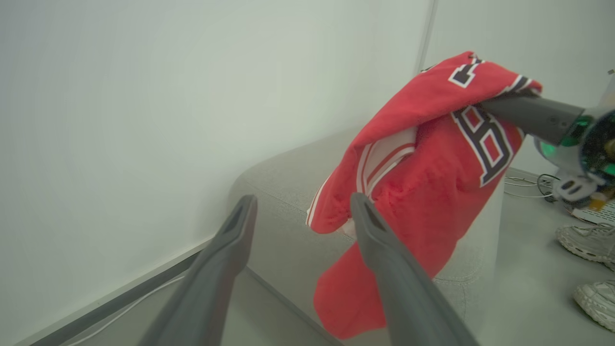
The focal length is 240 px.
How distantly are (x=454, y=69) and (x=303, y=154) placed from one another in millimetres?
511

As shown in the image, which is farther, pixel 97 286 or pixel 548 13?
pixel 548 13

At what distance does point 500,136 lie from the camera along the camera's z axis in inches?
6.52

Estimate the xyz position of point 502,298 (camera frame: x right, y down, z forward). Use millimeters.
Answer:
(582, 346, 687)

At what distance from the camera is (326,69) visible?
875 millimetres

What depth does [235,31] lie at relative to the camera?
555 mm

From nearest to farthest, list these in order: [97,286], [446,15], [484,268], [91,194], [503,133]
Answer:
[503,133] < [484,268] < [91,194] < [97,286] < [446,15]

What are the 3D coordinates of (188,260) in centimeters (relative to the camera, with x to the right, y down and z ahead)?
(-37.0, 23.0, 69.7)

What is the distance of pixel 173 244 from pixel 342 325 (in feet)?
1.87

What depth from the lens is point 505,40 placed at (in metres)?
1.16

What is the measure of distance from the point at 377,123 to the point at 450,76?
5.8 cm

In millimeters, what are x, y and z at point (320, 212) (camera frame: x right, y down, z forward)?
(9, 25, 212)

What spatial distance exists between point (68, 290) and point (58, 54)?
482 millimetres

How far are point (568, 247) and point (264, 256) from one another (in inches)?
45.64

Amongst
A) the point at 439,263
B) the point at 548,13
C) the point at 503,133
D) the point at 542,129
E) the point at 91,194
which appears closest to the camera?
the point at 542,129

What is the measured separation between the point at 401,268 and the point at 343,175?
126 mm

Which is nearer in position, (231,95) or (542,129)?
(542,129)

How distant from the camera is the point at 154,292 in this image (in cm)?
63.0

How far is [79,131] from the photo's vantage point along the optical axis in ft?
1.32

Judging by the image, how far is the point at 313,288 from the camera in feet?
1.46

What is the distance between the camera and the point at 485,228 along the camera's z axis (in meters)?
0.43

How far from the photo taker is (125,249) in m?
0.55

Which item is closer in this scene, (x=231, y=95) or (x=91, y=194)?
(x=91, y=194)
